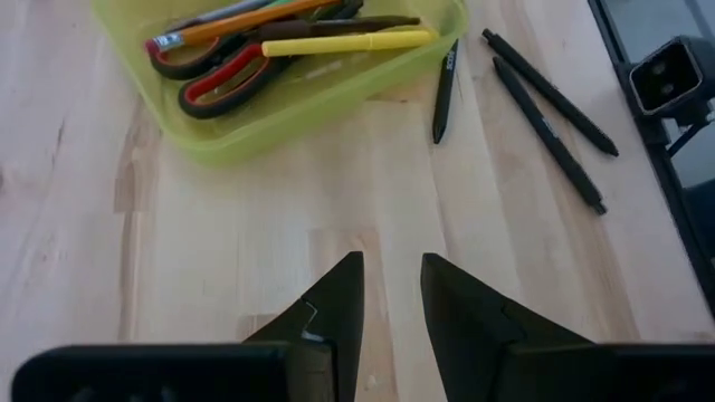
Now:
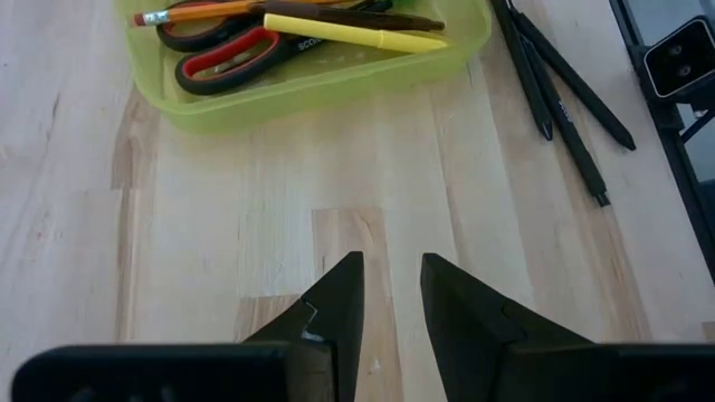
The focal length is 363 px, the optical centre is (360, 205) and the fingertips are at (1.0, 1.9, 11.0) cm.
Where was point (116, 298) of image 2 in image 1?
[119, 318]
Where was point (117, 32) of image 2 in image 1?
[120, 61]
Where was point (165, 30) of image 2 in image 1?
[161, 60]
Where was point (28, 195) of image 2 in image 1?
[33, 220]
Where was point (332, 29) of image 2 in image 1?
[324, 43]
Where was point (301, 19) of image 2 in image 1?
[295, 39]
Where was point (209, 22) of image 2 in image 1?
[206, 47]
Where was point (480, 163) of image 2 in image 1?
[471, 177]
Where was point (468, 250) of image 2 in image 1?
[462, 263]
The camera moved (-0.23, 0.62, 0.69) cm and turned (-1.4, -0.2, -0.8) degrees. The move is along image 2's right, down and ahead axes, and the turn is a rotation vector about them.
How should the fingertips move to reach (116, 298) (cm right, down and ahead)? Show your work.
Match in image 1: (119, 318)
Lens distortion: small
With the camera's turn undone = (119, 318) rotated by (1.4, 0.2, 0.8) degrees = (121, 305)
Disparity in y = 305 − 298 = 7 px, too small to triangulate
Estimated depth ≈ 18.5 cm
Right of the camera ≈ -12.6 cm
Down from the camera ≈ 4.8 cm
Offset = (right, down, depth) − fingertips = (-12.6, 4.8, 18.5) − (1.0, 1.9, 11.0) = (-13.6, 2.9, 7.5) cm
Would closing now pinch that exact spot? no
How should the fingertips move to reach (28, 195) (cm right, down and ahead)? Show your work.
Match in image 1: (33, 220)
Lens distortion: small
With the camera's turn undone = (33, 220) rotated by (1.4, 0.2, 0.8) degrees = (35, 207)
Disparity in y = 207 − 195 = 12 px
Pixels from centre = 207 − 205 = 2 px
Depth = (focal length × move down − pixels from centre × move ahead) / disparity = (363 × 0.62 − 2 × 0.69) / 12 = (225.06 − 1.38) / 12 = 223.68 / 12 = 18.6 cm
Right of the camera ≈ -17.3 cm
Down from the camera ≈ -0.5 cm
Offset = (right, down, depth) − fingertips = (-17.3, -0.5, 18.6) − (1.0, 1.9, 11.0) = (-18.3, -2.4, 7.6) cm
Would closing now pinch that exact spot? no
